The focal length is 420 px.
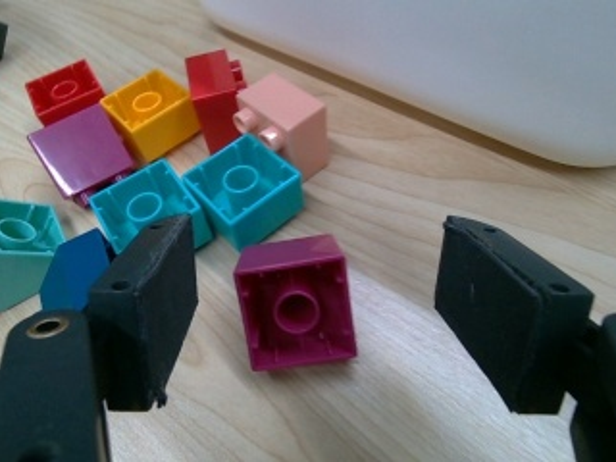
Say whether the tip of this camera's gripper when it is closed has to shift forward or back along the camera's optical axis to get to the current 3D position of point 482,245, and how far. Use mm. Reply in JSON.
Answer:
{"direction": "back", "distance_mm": 27}

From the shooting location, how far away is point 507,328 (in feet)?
0.254

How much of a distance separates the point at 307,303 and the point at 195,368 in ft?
0.139

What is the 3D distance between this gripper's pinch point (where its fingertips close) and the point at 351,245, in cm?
4.5

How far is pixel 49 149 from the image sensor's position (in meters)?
0.159

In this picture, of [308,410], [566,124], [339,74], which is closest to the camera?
[308,410]

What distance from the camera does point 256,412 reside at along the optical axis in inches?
4.87

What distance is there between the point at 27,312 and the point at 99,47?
0.594 ft

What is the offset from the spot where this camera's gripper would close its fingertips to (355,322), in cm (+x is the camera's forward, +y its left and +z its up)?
(2.6, -1.4, -2.3)

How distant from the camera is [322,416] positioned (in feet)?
0.401

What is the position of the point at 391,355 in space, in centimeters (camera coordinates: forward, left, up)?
(13.1, -2.6, -3.9)

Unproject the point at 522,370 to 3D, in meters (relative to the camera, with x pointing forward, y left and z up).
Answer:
(0.073, -0.036, -0.024)

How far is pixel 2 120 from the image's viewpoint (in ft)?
0.713

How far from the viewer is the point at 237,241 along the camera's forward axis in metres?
0.148

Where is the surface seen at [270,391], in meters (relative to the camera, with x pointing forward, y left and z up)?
(0.127, 0.012, -0.049)

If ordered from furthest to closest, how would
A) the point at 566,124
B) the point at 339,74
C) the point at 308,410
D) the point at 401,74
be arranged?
the point at 339,74 → the point at 401,74 → the point at 566,124 → the point at 308,410

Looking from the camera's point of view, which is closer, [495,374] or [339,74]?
[495,374]

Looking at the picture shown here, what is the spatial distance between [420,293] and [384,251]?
0.020m

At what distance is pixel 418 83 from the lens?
0.172 m

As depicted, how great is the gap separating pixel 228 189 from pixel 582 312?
0.108 metres

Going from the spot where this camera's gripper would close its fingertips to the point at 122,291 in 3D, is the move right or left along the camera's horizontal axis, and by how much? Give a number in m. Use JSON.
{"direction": "left", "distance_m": 0.032}

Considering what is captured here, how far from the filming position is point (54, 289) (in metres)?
0.122

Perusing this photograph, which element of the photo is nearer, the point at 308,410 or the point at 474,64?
the point at 308,410

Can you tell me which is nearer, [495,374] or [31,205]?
[495,374]

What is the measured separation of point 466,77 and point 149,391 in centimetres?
14.6

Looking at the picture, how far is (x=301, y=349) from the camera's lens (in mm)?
125
